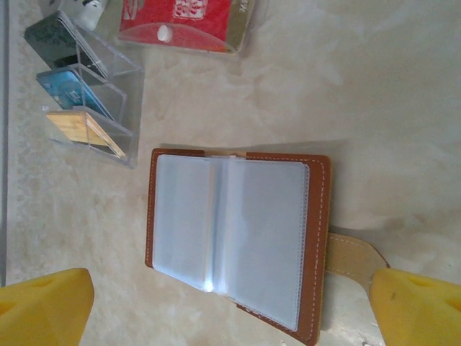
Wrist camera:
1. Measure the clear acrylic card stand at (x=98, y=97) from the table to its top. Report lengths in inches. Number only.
2.3
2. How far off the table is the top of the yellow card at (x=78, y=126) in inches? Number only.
1.9
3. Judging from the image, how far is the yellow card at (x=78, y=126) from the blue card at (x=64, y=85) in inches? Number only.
1.5
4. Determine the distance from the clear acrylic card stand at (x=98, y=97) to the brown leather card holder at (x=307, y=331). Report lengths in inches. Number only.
9.4
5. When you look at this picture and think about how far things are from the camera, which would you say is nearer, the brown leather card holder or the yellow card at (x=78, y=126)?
brown leather card holder
